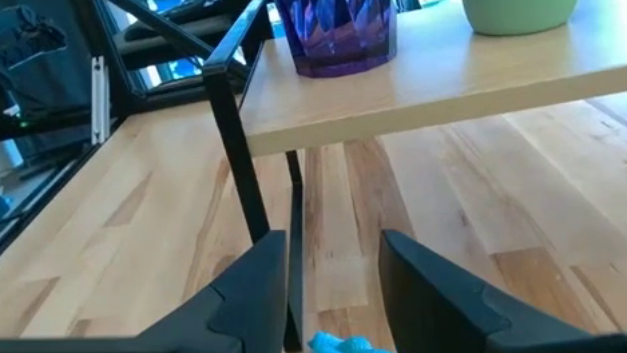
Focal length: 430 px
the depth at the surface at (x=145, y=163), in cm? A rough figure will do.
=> 57 centimeters.
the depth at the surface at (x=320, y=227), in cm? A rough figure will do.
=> 37 centimeters.
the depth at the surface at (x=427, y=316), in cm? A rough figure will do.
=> 8 centimeters.
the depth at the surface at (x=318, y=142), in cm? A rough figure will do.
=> 20 centimeters.
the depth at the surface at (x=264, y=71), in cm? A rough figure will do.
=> 28 centimeters.
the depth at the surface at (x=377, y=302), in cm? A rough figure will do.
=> 29 centimeters.
